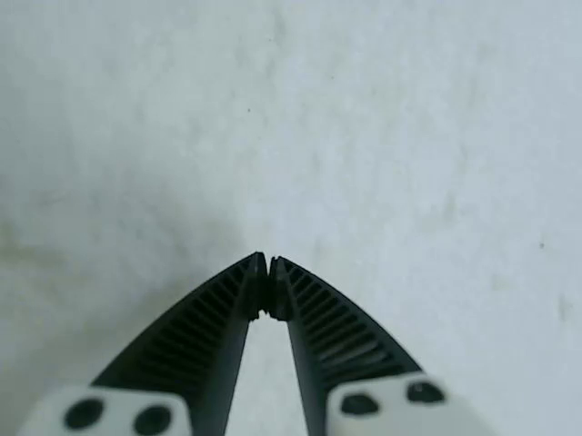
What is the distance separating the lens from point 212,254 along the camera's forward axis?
0.154 m

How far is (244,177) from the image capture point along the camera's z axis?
0.520 feet

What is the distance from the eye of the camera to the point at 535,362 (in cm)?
22.7

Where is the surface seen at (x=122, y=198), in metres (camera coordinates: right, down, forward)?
(-0.061, -0.007, 0.142)

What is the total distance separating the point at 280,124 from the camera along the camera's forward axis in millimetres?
164

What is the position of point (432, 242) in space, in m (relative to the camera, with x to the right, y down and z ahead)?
(0.063, 0.011, 0.196)

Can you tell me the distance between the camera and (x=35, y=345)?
0.438 feet

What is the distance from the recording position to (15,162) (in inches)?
5.09

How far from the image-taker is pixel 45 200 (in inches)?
5.21

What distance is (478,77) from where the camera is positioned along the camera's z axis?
20.2 cm

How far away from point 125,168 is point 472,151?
0.519ft

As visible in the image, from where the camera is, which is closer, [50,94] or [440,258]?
[50,94]

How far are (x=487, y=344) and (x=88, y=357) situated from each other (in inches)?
7.32

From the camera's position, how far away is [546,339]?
0.753 ft

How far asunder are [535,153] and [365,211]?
10.8 centimetres

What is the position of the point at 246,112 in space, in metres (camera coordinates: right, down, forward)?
(-0.020, -0.041, 0.158)

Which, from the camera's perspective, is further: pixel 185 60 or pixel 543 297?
pixel 543 297

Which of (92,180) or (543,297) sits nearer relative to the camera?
(92,180)

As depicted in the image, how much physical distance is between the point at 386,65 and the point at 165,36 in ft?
0.306

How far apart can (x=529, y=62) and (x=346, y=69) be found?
0.109 m

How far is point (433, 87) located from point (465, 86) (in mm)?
19
